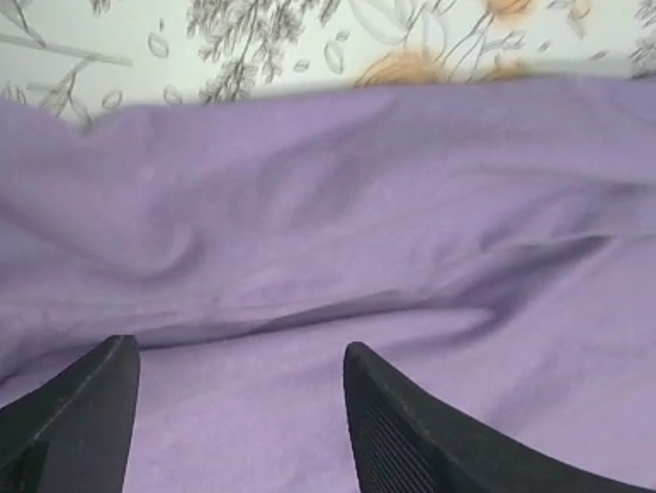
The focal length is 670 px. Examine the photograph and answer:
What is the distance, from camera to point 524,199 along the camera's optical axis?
0.260m

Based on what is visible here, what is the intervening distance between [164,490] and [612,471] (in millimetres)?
224

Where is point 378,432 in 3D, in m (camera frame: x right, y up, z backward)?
(0.008, -0.030, -0.110)

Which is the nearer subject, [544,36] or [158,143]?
[158,143]

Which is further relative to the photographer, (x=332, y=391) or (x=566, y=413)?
(x=566, y=413)

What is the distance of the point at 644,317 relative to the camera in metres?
0.309

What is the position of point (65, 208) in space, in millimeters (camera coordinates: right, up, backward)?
(-80, 12, -196)

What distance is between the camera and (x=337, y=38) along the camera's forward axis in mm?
217

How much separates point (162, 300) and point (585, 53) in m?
0.176

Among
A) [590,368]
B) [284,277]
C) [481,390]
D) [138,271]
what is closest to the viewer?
[138,271]

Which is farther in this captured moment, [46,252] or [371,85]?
[371,85]

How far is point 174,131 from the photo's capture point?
0.203 metres

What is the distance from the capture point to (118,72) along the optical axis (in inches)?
7.58

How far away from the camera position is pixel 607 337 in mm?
303

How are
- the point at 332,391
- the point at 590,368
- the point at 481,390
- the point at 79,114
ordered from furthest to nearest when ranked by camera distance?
the point at 590,368, the point at 481,390, the point at 332,391, the point at 79,114

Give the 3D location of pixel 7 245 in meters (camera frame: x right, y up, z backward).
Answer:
(-0.097, 0.000, -0.192)

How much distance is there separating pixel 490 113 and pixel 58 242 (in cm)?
14.9

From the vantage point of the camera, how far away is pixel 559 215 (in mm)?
269

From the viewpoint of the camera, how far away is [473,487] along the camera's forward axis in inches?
2.79

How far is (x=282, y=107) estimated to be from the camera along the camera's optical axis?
21.5 centimetres

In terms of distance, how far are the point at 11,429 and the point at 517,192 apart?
210 mm

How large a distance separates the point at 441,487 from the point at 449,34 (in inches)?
7.33

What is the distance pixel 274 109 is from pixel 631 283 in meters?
0.179
